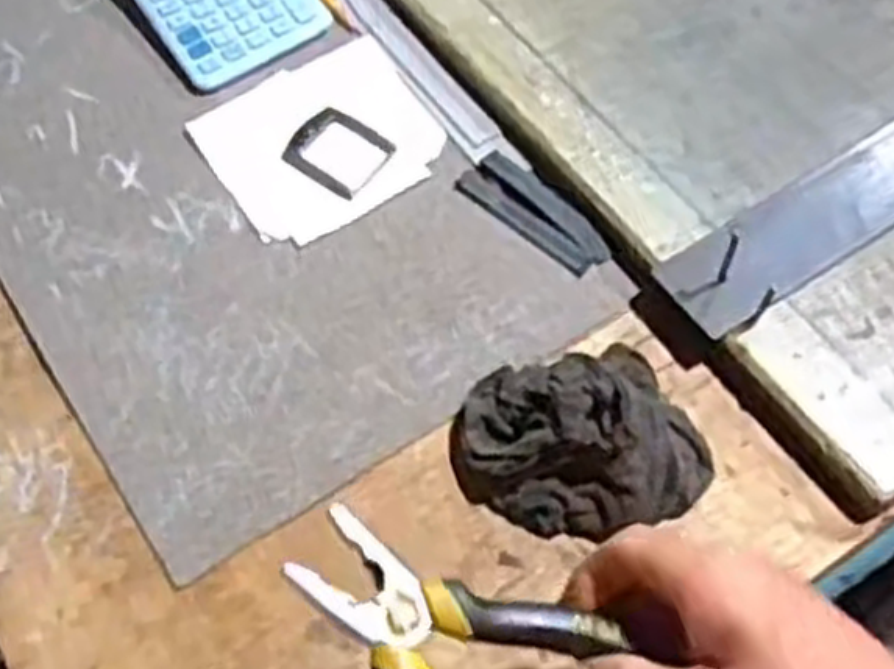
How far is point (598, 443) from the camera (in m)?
0.523
